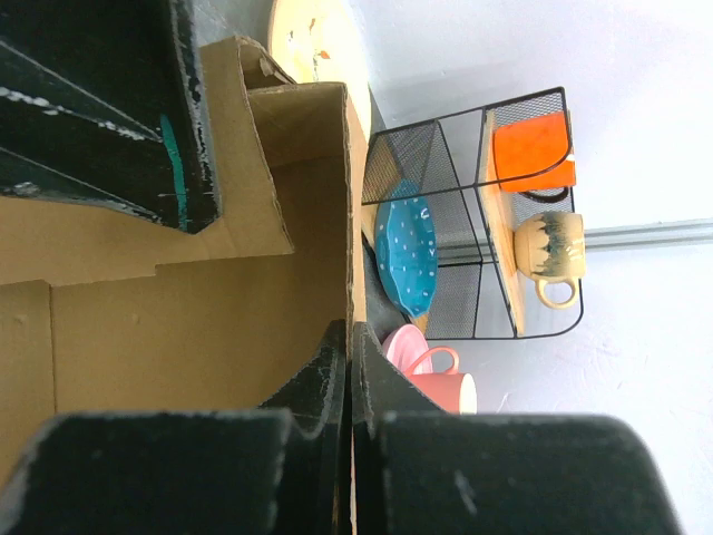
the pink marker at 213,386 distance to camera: Pink marker not visible.
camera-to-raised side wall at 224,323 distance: 0.186 metres.
